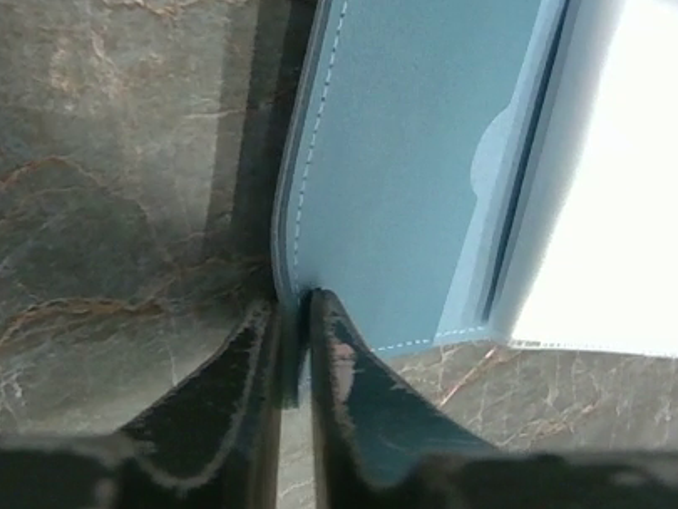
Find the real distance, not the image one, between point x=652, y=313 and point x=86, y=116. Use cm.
14.9
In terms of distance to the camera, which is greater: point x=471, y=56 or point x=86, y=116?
point x=471, y=56
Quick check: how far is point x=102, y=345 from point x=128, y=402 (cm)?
1.5
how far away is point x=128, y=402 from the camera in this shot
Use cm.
14.0
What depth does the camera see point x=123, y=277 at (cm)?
13.0
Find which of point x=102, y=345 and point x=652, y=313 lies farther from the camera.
point x=652, y=313
